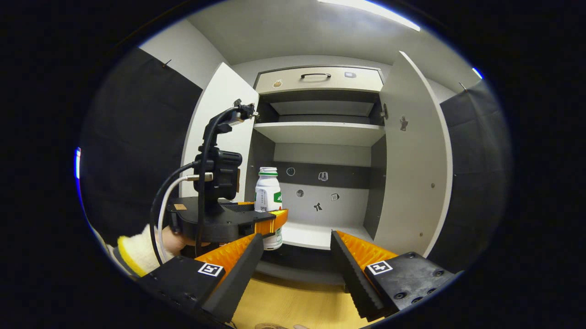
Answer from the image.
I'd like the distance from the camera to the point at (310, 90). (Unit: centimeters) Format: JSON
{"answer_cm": 46.7}
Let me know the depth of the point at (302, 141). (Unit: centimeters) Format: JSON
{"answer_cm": 67.5}
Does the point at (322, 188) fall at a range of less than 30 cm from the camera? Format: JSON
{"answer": false}
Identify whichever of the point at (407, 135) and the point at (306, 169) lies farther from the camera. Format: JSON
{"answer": "point at (306, 169)"}
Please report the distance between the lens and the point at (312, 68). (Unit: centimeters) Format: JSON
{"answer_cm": 46.2}
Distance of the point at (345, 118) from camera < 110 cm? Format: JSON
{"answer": true}
